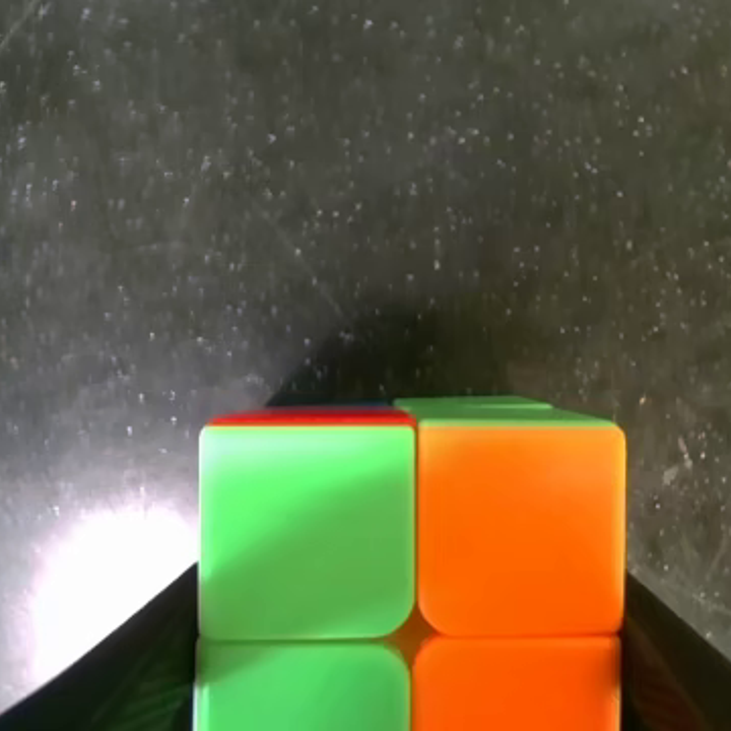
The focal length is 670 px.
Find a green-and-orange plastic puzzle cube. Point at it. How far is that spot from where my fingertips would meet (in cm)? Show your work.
Where the fingertips would meet: at (414, 576), depth ≈ 9.9 cm
Green-and-orange plastic puzzle cube: at (413, 518), depth ≈ 7.7 cm
Ahead = object depth - fingertip depth = 7.7 - 9.9 = -2.2 cm
Right of the fingertips ≈ 0.0 cm
Down from the fingertips ≈ -1.4 cm
Total distance = √(ahead² + right² + down²) = √((-2.2)² + 0.0² + (-1.4)²) = 2.6 cm
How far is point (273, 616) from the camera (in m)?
0.076
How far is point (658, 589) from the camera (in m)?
0.133
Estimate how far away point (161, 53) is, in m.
0.125
